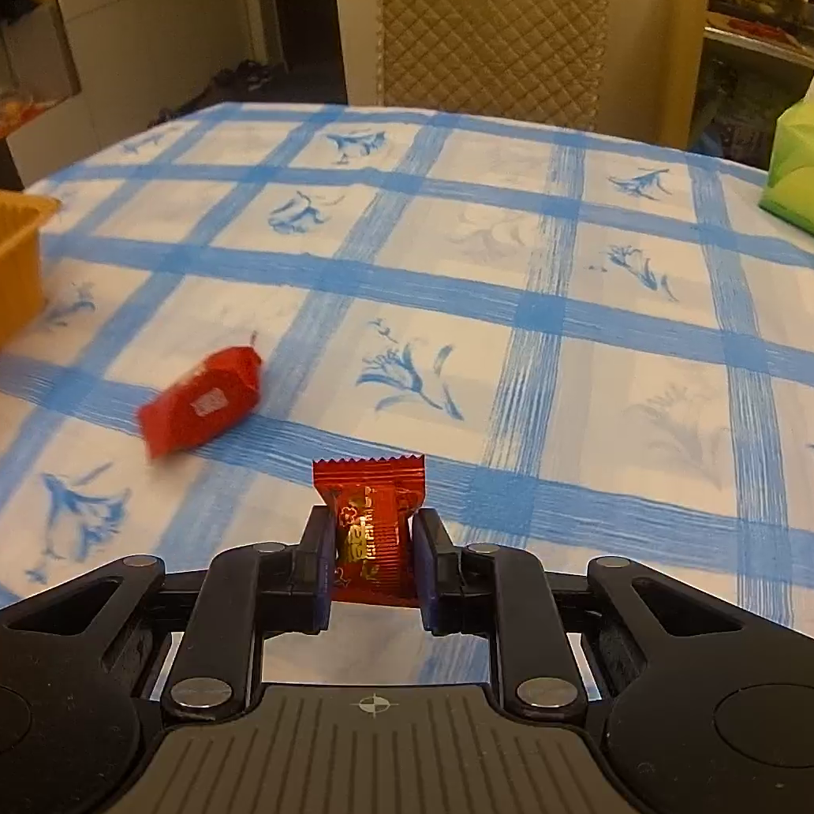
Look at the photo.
If a tool must reach the large red packet at pixel 372,498 from the side not facing the small red candy at pixel 218,392, is that left or right, from the camera's view?
Right
Viewing this photo upside down, on which side of the large red packet at pixel 372,498 does the small red candy at pixel 218,392 appear: right or left?
Right
If a lamp at the camera lit two equally pale objects, which would get more light, the small red candy at pixel 218,392 or the large red packet at pixel 372,498?
The large red packet
